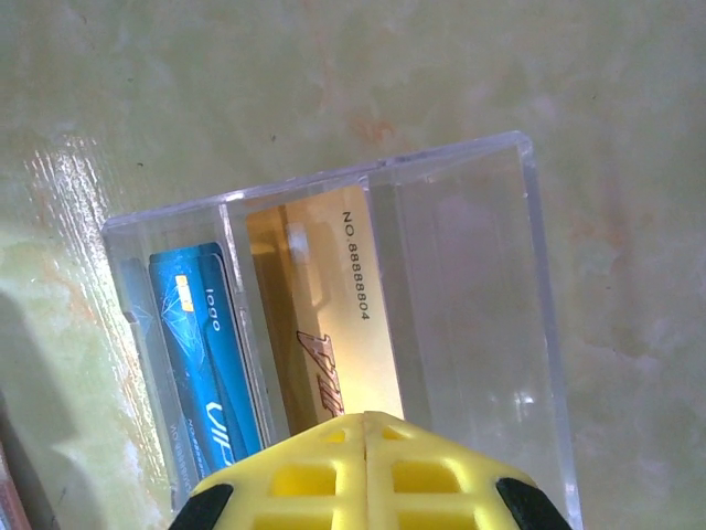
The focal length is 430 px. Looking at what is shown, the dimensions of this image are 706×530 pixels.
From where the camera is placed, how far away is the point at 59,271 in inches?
6.07

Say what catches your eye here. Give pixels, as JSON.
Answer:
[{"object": "clear plastic tray", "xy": [473, 298]}]

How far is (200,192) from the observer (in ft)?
0.492

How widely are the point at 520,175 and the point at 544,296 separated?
0.043m

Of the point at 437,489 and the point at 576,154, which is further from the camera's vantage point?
the point at 576,154

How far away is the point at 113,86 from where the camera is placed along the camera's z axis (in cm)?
14.7

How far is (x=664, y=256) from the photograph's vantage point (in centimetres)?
14.8

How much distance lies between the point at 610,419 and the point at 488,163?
4.06 inches

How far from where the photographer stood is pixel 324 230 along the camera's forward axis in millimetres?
106

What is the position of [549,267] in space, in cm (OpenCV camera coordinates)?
(6.8, 0.1, 15.0)

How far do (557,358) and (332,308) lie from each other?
0.302ft

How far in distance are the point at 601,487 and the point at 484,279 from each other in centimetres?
9.1

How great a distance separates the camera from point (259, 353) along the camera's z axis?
0.111 meters

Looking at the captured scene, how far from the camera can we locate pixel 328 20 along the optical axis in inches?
5.61

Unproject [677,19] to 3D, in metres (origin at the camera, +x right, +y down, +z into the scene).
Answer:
(0.105, -0.081, 0.140)

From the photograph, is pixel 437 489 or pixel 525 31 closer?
pixel 437 489

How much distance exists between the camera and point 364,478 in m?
0.064

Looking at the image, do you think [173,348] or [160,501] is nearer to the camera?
[173,348]
